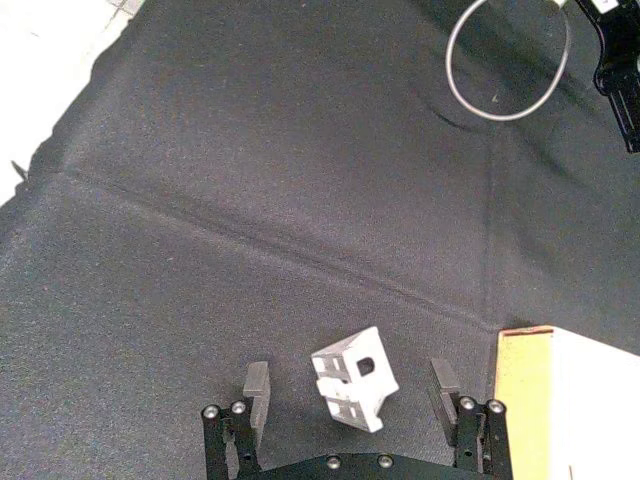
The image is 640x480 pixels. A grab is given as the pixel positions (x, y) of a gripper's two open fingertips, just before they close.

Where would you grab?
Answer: [[350, 448], [360, 306]]

